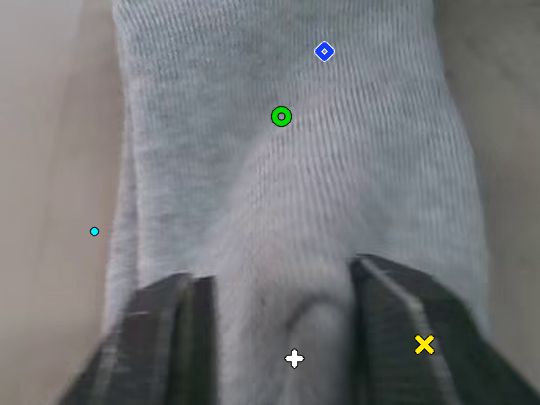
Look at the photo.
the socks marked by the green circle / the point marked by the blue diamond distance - 2.0 centimeters
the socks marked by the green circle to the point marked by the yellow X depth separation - 6.3 centimeters
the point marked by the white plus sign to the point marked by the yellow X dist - 2.5 centimeters
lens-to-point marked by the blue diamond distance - 14.1 centimeters
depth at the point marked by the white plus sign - 8.9 centimeters
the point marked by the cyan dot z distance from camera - 15.4 centimeters
